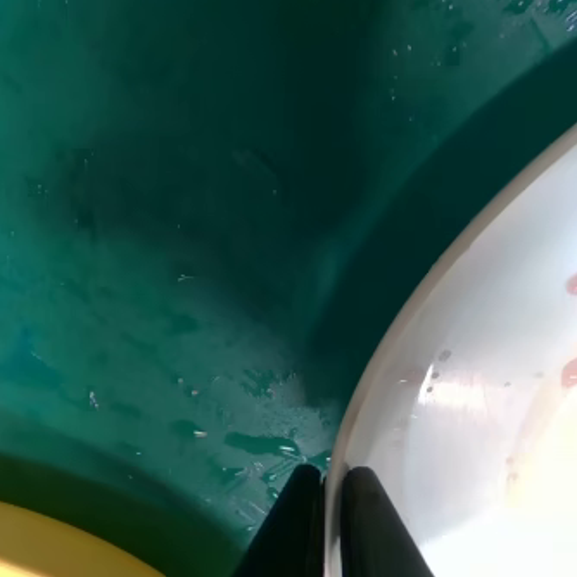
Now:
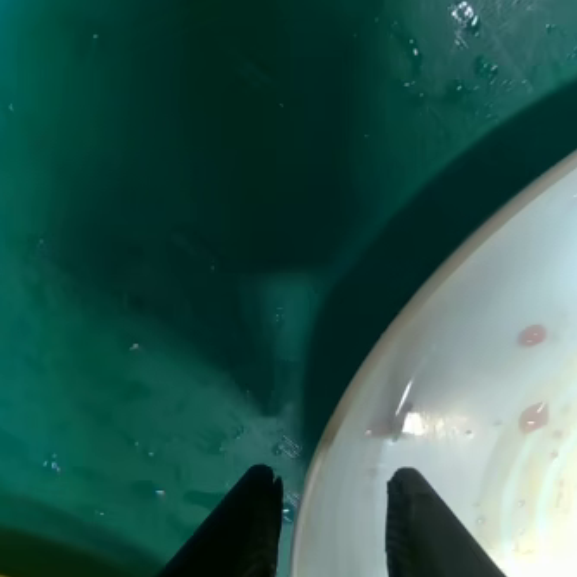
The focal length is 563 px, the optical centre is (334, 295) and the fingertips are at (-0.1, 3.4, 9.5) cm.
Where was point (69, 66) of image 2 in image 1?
out of view
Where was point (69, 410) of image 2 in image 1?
[112, 341]
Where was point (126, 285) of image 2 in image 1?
[180, 208]
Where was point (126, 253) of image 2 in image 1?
[182, 173]
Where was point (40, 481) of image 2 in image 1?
[77, 416]
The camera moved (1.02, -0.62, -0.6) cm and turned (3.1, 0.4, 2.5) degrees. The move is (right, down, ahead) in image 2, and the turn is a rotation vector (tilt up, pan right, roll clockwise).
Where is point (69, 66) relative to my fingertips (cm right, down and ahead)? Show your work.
Match in image 1: out of view, so can't triangulate
Depth: about 8.3 cm
Right of the camera = (x - centre x) * depth / focal length = (69 - 334) * 8.3 / 563 = -3.9 cm
Down from the camera = (y - centre y) * depth / focal length = (66 - 295) * 8.3 / 563 = -3.4 cm
From the fingertips = (right, down, depth) - fingertips = (-3.9, -3.4, 8.3) - (-0.1, 3.4, 9.5) = (-3.8, -6.8, -1.2) cm
Would closing now pinch that exact spot? no
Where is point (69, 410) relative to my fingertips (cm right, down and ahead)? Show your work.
Match in image 1: (112, 341)
Lens distortion: small
Without the rotation = (112, 341) rotated by (-3.1, -0.4, -2.5) degrees = (109, 382)
Disparity in x = 109 - 69 = 40 px
Pixels from centre = 109 - 334 = -225 px
Depth = (focal length * move right - pixels from centre * move ahead) / disparity = (563 * 1.02 - (-225) * (-0.6)) / 40 = (574.26 - 135) / 40 = 439.26 / 40 = 11.0 cm
Right of the camera = (x - centre x) * depth / focal length = (69 - 334) * 11.0 / 563 = -5.2 cm
Down from the camera = (y - centre y) * depth / focal length = (410 - 295) * 11.0 / 563 = 2.2 cm
From the fingertips = (right, down, depth) - fingertips = (-5.2, 2.2, 11.0) - (-0.1, 3.4, 9.5) = (-5.1, -1.2, 1.5) cm
Would closing now pinch that exact spot? no
